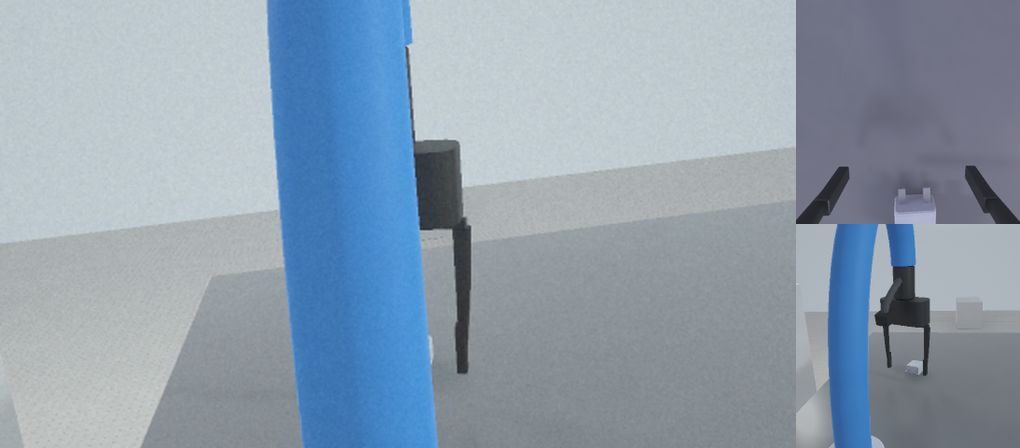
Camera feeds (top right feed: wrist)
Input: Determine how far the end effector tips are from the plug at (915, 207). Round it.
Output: 4cm
